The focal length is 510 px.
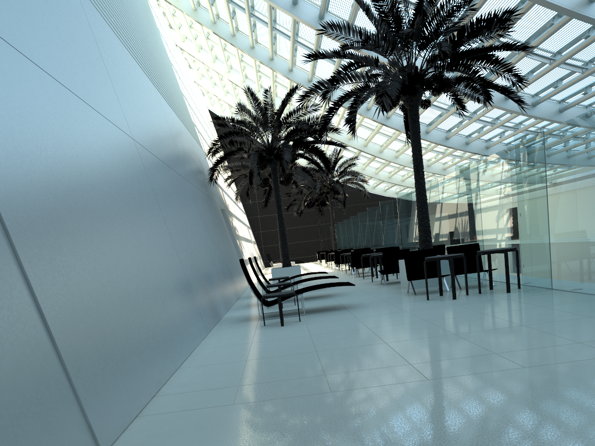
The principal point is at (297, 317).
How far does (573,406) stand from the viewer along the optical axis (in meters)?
3.25

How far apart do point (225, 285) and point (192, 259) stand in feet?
11.5

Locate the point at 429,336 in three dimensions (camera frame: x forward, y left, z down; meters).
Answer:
(6.02, -1.56, 0.23)

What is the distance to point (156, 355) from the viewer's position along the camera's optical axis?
526cm

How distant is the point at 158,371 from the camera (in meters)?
5.14

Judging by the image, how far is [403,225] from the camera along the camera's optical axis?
1699 cm

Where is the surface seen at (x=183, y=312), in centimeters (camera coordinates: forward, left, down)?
(720, 161, -7)

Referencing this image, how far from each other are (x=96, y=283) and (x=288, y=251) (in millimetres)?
13442

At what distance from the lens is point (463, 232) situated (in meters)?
11.4

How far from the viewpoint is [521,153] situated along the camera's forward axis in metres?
8.44

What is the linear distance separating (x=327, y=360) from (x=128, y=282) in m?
2.22

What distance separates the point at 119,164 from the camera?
6.56m

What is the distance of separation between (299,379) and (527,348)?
2226 millimetres

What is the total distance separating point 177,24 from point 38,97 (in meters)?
26.2

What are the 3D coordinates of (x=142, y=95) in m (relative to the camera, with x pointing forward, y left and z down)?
(10.27, 3.15, -4.49)

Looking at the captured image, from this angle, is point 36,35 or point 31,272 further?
point 36,35

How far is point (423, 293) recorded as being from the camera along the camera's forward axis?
1040cm

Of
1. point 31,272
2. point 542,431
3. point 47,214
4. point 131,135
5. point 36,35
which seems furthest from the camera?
point 131,135

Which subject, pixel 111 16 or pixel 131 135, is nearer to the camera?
pixel 131 135

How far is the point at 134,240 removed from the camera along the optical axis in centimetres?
597

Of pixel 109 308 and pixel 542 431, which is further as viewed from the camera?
pixel 109 308

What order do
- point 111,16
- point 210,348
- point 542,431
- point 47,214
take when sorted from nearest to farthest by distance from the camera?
point 542,431 → point 47,214 → point 210,348 → point 111,16

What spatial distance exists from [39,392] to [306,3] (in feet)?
56.3
